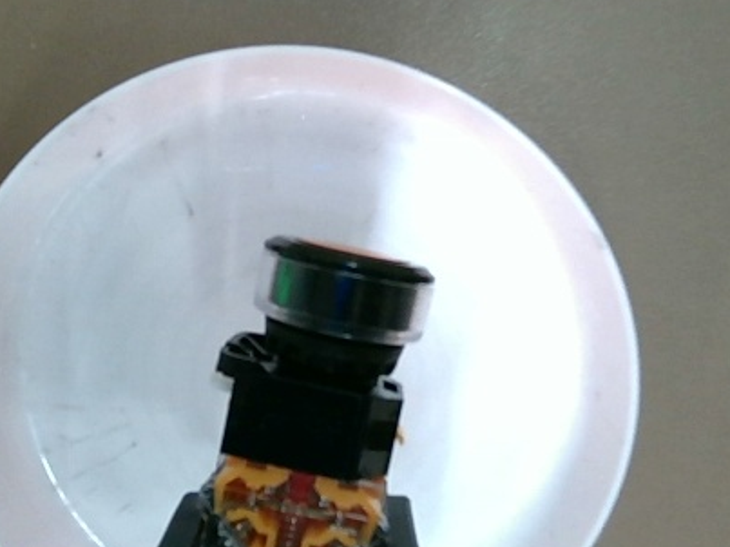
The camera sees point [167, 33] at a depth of 18 centimetres.
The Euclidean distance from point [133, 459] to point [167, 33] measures 12 centimetres.
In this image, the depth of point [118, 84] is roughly 18 centimetres.
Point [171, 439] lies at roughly 19 centimetres from the camera.
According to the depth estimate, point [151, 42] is 18 centimetres from the camera.
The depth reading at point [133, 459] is 19 centimetres.
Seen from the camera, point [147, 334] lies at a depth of 19 centimetres.
